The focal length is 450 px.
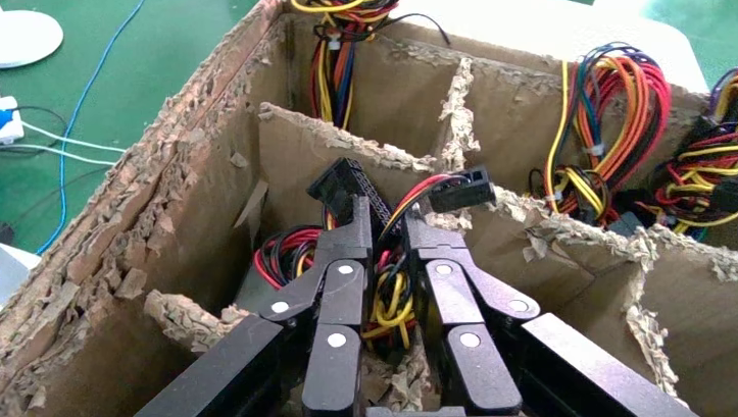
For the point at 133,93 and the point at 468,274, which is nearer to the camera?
the point at 468,274

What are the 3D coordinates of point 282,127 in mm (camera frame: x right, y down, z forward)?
(-41, -38, 209)

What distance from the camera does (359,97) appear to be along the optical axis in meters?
0.270

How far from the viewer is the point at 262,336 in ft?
0.294

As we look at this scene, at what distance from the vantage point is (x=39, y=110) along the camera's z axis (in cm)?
157.9

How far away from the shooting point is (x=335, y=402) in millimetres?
73

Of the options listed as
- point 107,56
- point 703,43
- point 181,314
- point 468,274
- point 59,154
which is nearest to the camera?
point 468,274

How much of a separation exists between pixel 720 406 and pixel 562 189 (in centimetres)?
13.2

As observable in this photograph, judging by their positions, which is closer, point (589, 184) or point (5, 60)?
point (589, 184)

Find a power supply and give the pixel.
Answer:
(256, 285)

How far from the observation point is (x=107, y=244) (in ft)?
0.467

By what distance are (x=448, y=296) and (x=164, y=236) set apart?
11.4cm

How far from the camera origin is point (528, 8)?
0.846m

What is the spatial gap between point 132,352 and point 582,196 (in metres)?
0.219

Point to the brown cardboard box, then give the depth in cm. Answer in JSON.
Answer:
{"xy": [176, 134], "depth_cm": 16.9}

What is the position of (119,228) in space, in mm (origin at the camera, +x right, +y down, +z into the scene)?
(-84, 7, 147)

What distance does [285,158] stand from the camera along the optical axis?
221mm

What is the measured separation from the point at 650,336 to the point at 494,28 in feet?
2.399

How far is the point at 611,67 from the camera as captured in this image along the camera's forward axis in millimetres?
223
